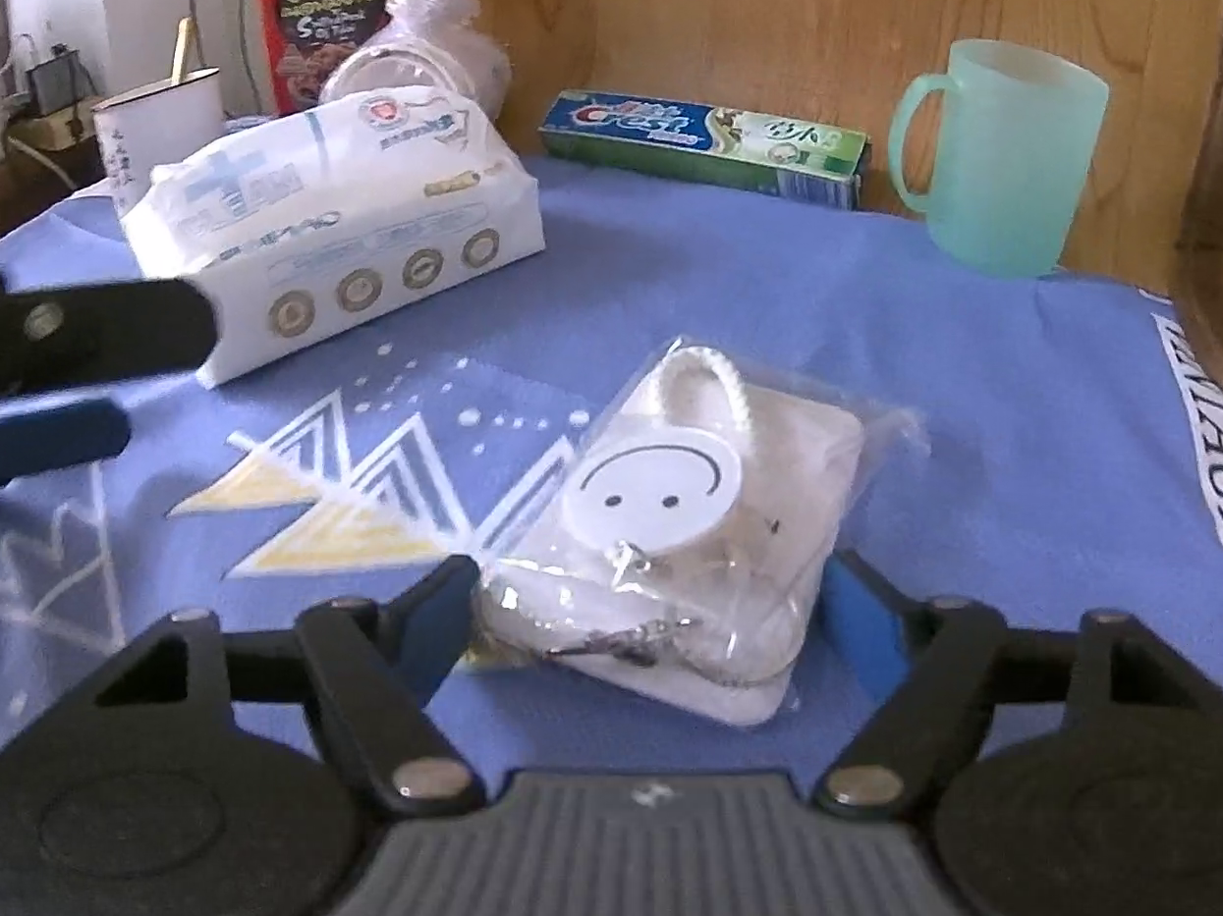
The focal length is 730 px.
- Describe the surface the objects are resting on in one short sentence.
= They are resting on a blue cloth with printed white and yellow designs.
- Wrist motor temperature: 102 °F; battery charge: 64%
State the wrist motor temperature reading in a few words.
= 102 °F
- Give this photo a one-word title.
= Tabletop
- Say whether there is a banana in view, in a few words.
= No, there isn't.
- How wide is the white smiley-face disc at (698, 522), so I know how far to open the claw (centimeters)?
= 3.6
